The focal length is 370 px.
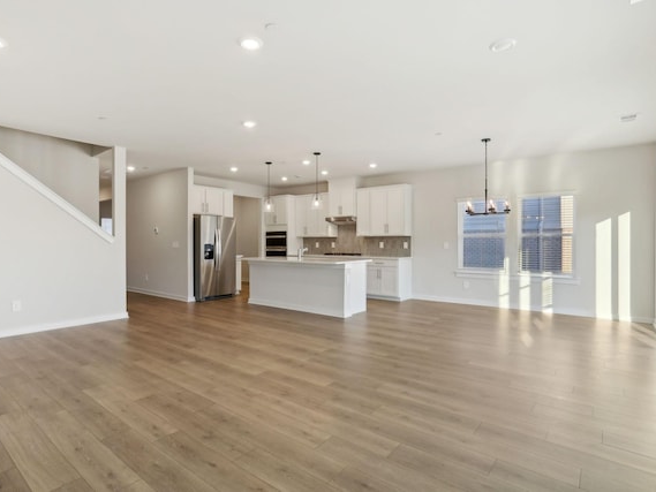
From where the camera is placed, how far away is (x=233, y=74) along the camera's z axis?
131 inches

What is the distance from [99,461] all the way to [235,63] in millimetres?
3025

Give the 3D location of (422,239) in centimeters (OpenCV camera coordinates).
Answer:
(202, -15, 799)

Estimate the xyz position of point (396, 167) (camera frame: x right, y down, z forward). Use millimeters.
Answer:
(1392, -1614, 7650)

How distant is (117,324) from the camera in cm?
538

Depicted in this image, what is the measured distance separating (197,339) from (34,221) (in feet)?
9.33

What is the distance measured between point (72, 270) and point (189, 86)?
3.52 metres

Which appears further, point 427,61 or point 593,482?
point 427,61

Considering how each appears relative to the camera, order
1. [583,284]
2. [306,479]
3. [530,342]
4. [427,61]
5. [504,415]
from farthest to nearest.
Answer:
[583,284] > [530,342] > [427,61] > [504,415] > [306,479]

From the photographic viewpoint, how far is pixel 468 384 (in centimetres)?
323

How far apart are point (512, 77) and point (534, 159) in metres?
3.84

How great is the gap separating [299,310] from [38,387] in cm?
394

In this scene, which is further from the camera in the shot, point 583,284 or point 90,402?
point 583,284

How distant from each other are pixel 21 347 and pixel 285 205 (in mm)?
6358

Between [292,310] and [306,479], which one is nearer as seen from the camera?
[306,479]

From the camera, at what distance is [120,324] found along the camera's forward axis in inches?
212

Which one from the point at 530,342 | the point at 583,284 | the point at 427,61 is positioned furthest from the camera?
the point at 583,284

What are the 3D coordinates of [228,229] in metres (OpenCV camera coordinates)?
(-2.23, -0.36, 8.19)

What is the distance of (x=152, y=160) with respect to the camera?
6844 millimetres

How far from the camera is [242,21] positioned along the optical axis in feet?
8.31

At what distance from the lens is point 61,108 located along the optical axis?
4113 mm

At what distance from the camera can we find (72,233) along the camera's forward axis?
17.4 feet

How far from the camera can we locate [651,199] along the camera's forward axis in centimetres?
579
